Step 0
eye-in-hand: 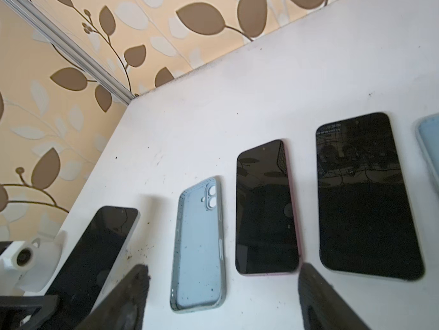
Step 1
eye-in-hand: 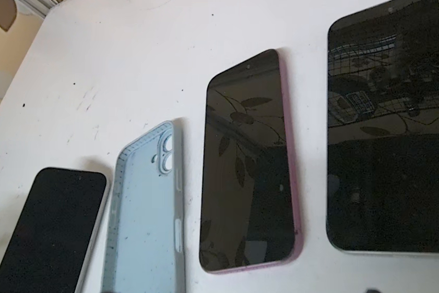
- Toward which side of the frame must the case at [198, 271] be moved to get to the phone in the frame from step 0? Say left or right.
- Right
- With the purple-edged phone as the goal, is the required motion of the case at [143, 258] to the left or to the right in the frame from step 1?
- Right
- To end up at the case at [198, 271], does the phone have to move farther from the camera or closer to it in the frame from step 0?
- Farther
